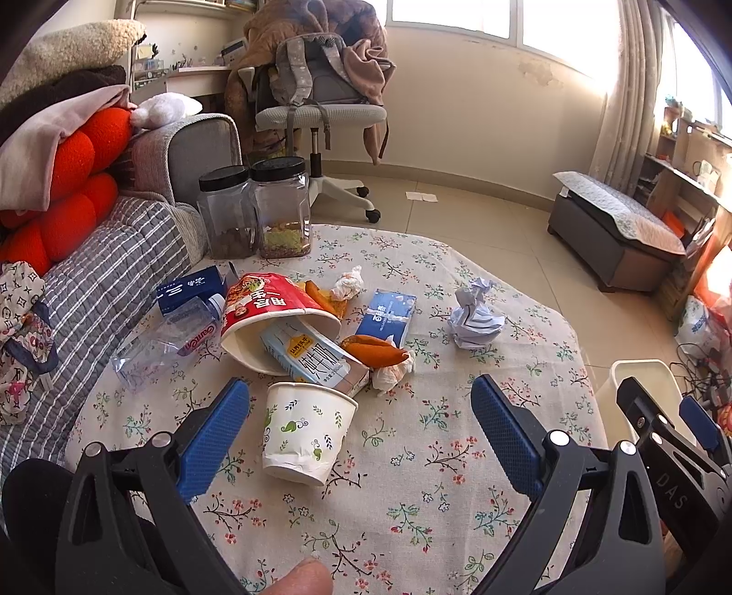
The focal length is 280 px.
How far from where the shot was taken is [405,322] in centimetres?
34.5

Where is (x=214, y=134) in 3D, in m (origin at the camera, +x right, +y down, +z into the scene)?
(-0.294, -0.340, 0.439)

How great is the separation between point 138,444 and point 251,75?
1.208 meters

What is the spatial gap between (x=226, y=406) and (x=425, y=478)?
20.8 cm

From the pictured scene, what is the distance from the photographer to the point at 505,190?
1.573 meters

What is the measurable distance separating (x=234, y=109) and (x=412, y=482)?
132.5 centimetres

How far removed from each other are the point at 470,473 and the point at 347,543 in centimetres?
12.8

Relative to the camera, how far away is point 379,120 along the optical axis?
89.9 centimetres

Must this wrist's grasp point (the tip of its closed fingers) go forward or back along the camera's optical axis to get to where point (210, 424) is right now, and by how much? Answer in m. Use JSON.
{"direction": "back", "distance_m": 0.053}

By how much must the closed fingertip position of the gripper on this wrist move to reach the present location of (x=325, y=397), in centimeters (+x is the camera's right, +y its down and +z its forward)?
(-3.0, 4.6, 10.2)

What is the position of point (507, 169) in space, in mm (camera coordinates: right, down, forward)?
(945, -865, 1495)

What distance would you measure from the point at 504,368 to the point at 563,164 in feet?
6.014

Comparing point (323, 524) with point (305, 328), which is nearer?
point (323, 524)

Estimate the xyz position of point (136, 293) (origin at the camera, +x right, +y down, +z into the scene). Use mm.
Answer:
(-350, -16, 337)

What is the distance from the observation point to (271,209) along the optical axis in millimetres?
435

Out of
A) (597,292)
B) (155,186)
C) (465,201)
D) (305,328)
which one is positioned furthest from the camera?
(465,201)

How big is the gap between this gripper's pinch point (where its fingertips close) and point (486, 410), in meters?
0.060

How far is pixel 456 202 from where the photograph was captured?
1453 mm

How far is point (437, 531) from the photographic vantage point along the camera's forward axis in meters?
0.178

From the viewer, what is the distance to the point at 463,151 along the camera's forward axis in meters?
1.514

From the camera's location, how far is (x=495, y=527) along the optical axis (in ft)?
0.562

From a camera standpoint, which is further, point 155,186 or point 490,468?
point 155,186

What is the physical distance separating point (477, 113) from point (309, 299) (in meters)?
1.711

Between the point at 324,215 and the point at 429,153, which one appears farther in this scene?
the point at 429,153

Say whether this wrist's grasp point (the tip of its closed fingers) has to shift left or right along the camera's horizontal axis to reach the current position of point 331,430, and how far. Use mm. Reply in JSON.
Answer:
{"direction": "left", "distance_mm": 23}

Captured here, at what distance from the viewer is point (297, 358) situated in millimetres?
281

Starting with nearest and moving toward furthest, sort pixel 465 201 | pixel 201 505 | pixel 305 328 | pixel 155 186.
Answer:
1. pixel 201 505
2. pixel 305 328
3. pixel 155 186
4. pixel 465 201
